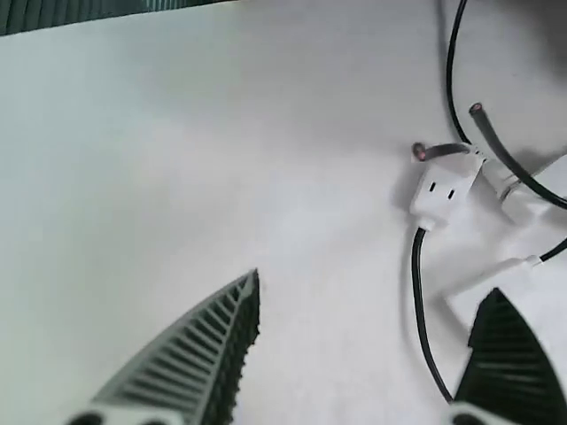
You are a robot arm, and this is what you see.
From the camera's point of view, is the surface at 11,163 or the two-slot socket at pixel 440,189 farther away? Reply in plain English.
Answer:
The surface at 11,163.
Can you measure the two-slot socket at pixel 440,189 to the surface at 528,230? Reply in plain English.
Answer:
~6.5 centimetres
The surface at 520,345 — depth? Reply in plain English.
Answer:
That's 9.3 centimetres.
